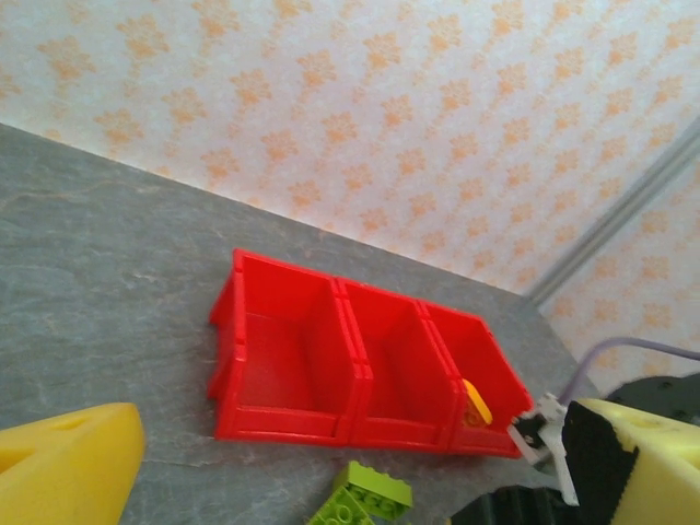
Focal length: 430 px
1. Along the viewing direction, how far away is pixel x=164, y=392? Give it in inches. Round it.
I'd estimate 15 inches.
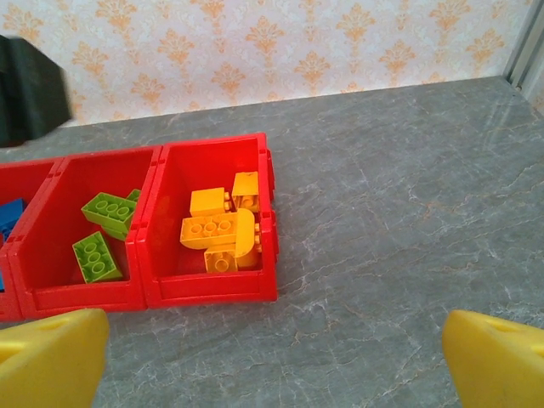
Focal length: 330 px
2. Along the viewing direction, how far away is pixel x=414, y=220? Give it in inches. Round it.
I'd estimate 15 inches.
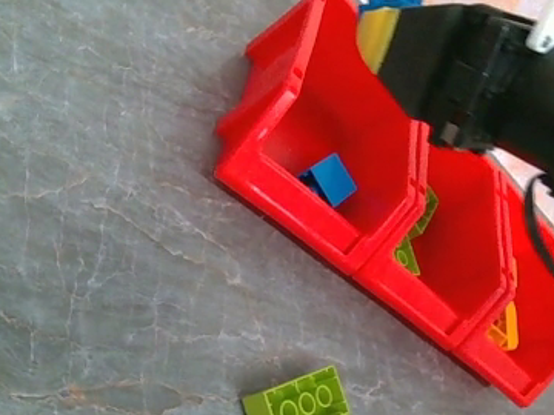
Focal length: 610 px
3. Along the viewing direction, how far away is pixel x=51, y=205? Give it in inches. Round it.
I'd estimate 12 inches.
